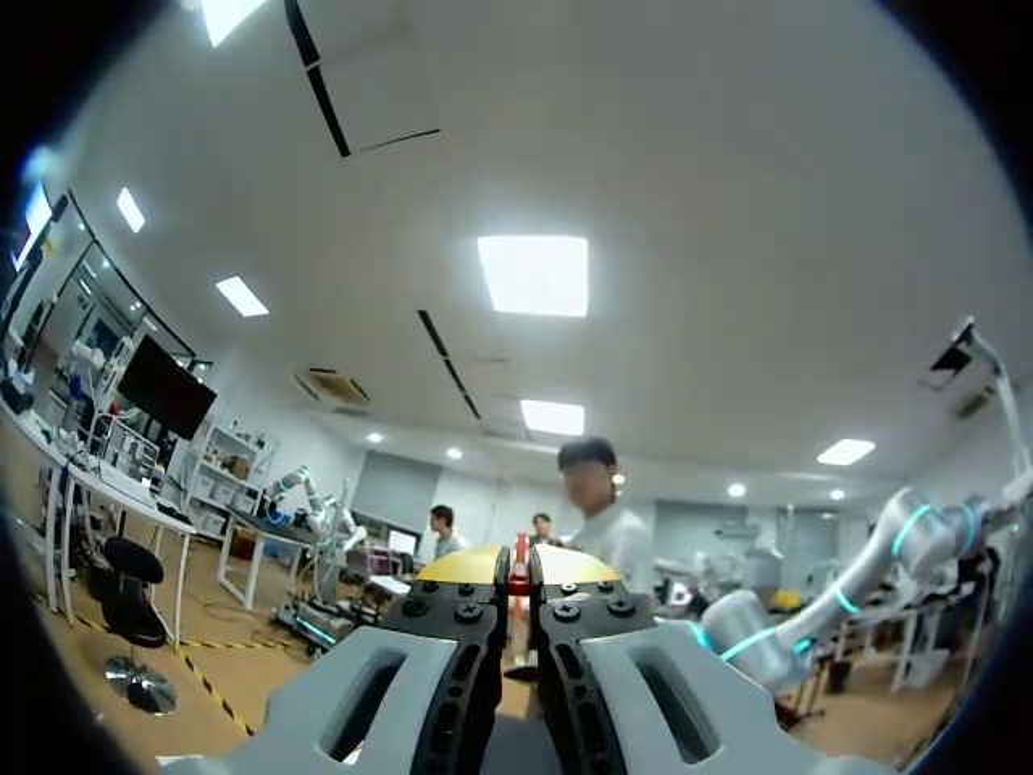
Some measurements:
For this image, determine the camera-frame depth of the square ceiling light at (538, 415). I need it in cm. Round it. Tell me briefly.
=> Roughly 351 cm.
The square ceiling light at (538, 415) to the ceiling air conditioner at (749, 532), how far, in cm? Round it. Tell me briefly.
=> I'd say 236 cm.
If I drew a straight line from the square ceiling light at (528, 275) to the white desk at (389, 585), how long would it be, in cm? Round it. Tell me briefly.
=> It comes to 226 cm.
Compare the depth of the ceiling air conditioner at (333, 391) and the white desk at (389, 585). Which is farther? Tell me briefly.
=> The ceiling air conditioner, by depth.
